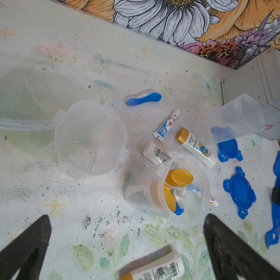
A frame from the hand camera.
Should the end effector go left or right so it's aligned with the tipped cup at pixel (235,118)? Right.
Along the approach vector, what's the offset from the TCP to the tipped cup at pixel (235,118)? About 24.2 cm.
